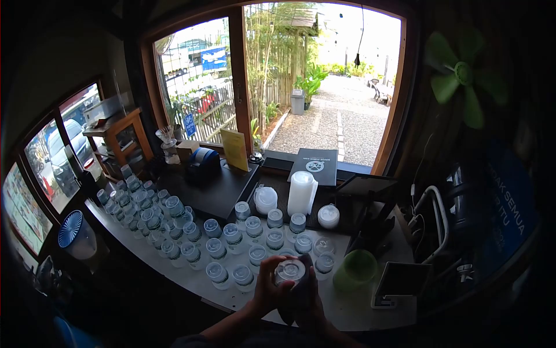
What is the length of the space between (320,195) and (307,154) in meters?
0.307

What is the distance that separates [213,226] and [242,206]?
147 mm

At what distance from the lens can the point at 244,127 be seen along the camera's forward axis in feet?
3.125

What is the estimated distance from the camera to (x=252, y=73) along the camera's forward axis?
2.749 metres

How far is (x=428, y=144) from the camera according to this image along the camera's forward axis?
563 mm

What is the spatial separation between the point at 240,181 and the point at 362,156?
2.916m

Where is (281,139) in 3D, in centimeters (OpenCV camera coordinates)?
(11.1, -59.0, 355.4)

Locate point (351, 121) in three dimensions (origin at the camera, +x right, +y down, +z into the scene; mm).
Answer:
(2004, -1272, 4368)

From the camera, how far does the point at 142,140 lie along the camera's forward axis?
91.1 cm

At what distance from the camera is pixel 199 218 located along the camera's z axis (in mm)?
768

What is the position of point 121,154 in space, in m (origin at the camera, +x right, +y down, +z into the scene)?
(-0.930, -0.088, 0.766)

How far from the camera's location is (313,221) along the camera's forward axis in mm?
761

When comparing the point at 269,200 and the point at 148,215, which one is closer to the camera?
the point at 148,215

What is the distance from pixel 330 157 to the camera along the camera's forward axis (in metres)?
0.992

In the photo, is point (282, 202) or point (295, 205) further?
point (282, 202)

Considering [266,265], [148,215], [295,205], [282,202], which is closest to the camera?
[266,265]

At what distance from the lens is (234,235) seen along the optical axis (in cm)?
61.2

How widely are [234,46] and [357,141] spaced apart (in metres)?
3.509

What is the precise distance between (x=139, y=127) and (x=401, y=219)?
158.9cm

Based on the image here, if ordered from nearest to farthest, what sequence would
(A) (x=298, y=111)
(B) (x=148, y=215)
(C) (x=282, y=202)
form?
1. (B) (x=148, y=215)
2. (C) (x=282, y=202)
3. (A) (x=298, y=111)

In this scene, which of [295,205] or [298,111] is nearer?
[295,205]

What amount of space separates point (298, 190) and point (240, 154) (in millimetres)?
334

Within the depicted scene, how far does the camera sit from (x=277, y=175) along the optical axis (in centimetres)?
98.0
